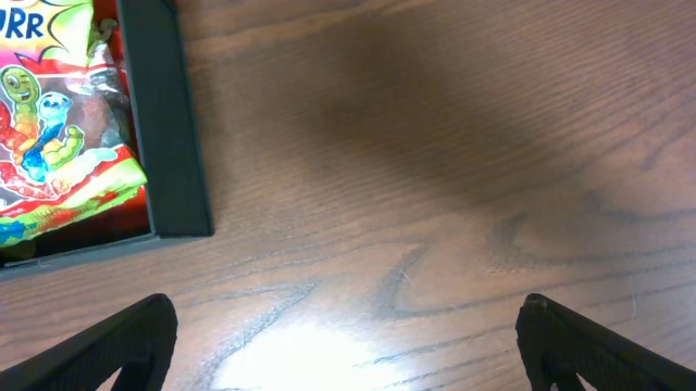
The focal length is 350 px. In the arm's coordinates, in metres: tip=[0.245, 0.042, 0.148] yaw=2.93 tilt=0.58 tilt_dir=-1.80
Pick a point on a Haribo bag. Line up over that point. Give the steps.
Haribo bag: at (71, 173)
Where the gripper would land: (343, 275)
Offset right in the picture ~ -0.136 m
Offset up in the picture ~ 0.056 m
Picture right, in the arm's axes = (cos(yaw), sin(yaw)) = (cos(2.93), sin(2.93)) = (-0.978, 0.210)
Picture up, in the arm's axes = (-sin(yaw), cos(yaw)) = (-0.210, -0.978)
Move = offset right * picture right + offset up * picture up = -0.136 * (-0.978, 0.210) + 0.056 * (-0.210, -0.978) = (0.121, -0.083) m
New position = tip + move = (0.245, 0.042) + (0.121, -0.083) = (0.366, -0.041) m
Length of the move = sqrt(0.121**2 + (-0.083)**2) = 0.147 m
Lined up before moving (within 0.02 m)? 0.147 >= 0.02, so no
